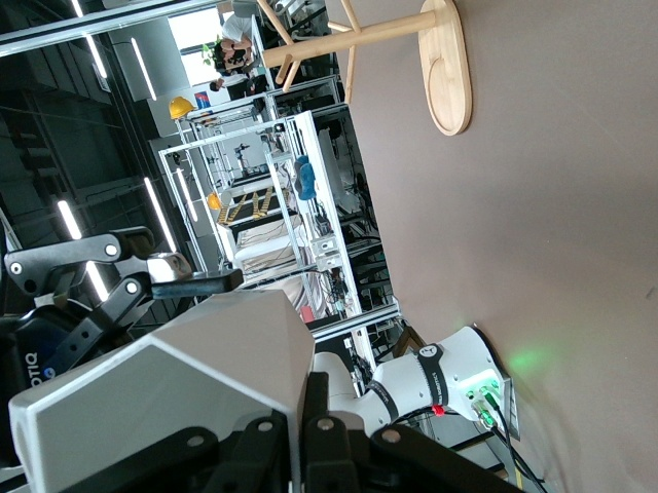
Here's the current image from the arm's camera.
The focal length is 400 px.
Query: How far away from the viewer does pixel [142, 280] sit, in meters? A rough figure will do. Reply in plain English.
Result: Pixel [142, 280] lies at roughly 0.23 m from the camera.
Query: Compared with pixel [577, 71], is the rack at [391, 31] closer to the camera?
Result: No
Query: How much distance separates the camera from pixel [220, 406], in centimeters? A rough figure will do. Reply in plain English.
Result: From where the picture was taken, pixel [220, 406] is about 17 cm away.
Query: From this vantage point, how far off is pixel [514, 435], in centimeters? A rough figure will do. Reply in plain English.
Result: Measured from the camera, pixel [514, 435] is 85 cm away.
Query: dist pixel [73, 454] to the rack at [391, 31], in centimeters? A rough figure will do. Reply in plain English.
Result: The direct distance between pixel [73, 454] and the rack at [391, 31] works out to 68 cm.
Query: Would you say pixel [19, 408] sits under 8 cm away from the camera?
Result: No
